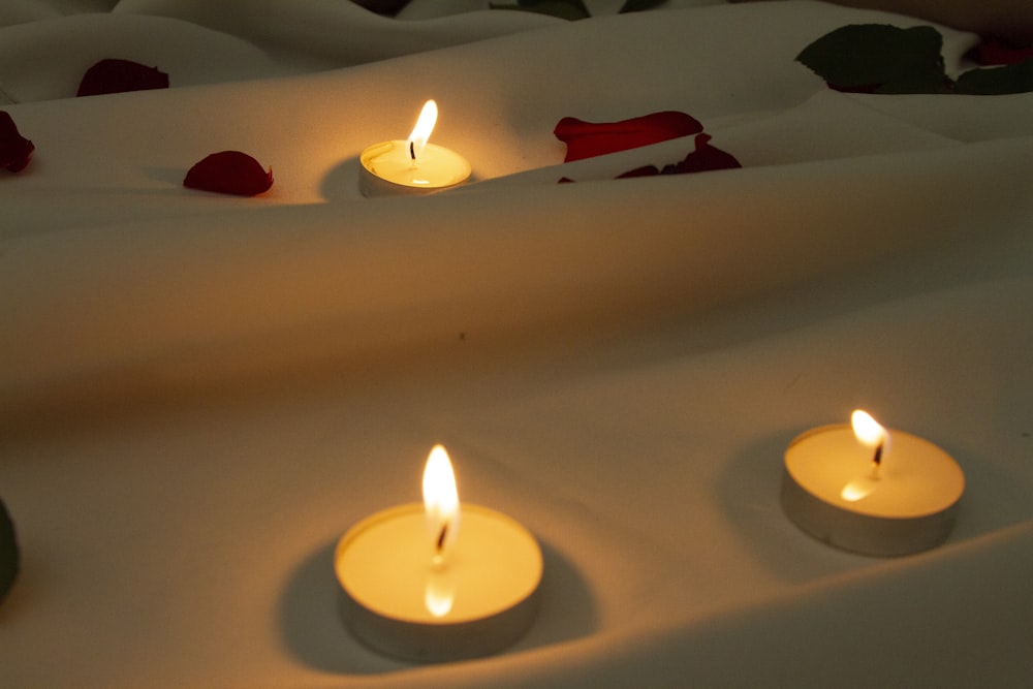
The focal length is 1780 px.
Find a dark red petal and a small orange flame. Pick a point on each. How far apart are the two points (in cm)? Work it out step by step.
Dark red petal: at (622, 133), depth: about 53.3 cm
Small orange flame: at (440, 499), depth: about 35.5 cm
Gap across the image: about 10.5 cm
Depth gap = 53.3 - 35.5 = 17.8 cm
Distance = sqrt(gap across the image^2 + depth gap^2) = sqrt(10.5^2 + 17.8^2) = 20.7 cm
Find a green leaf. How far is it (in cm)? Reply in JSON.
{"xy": [879, 59], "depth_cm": 57.6}
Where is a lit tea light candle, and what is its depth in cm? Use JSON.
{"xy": [438, 575], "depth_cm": 35.4}
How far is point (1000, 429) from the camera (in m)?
0.406
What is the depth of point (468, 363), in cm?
42.1
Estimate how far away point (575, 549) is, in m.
0.369
